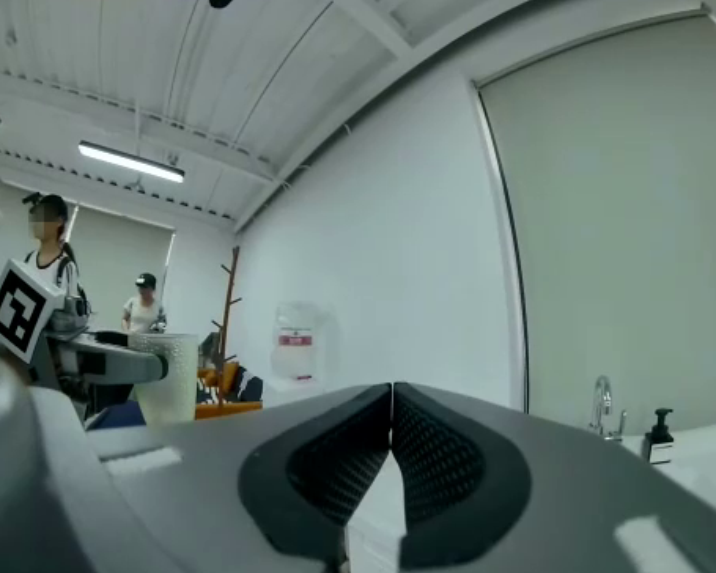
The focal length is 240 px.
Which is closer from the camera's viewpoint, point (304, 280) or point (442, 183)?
point (442, 183)

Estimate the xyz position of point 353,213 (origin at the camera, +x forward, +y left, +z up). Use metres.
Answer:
(1.426, 0.035, 0.449)

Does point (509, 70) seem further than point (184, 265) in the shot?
No

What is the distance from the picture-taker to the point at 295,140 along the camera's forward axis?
6.508 feet

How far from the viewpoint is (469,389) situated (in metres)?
0.738

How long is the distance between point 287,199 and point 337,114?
1.131m

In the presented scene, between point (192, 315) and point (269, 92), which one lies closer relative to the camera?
point (269, 92)

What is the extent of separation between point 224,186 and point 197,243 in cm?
120.7

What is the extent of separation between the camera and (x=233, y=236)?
3.801 meters

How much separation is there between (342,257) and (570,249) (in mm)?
1161

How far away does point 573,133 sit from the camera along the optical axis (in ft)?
2.037

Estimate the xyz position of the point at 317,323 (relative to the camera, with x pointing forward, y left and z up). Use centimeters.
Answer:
(144.4, 24.9, -22.3)

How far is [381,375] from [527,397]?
620mm

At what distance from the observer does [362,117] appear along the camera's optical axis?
156.9 cm

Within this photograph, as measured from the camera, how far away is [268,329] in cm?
218.3

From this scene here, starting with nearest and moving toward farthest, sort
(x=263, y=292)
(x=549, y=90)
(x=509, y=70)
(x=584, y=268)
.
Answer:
(x=584, y=268)
(x=549, y=90)
(x=509, y=70)
(x=263, y=292)

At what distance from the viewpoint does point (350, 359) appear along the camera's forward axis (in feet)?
4.077

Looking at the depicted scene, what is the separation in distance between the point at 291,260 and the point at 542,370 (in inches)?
73.23

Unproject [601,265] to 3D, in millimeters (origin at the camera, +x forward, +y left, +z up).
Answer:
(554, -817, 59)

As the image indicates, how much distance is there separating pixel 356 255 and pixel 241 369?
6.779ft

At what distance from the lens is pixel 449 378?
0.805 m

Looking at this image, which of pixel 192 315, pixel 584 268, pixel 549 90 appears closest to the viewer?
pixel 584 268

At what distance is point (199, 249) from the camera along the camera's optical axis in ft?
11.397
